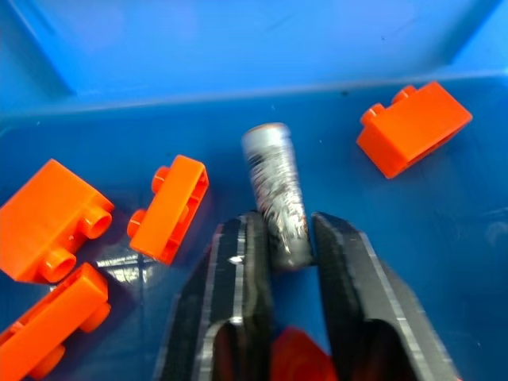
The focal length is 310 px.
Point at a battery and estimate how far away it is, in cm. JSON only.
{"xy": [276, 190], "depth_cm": 9.3}
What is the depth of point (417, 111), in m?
0.103
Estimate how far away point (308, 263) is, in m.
0.085
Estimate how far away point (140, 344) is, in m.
0.087
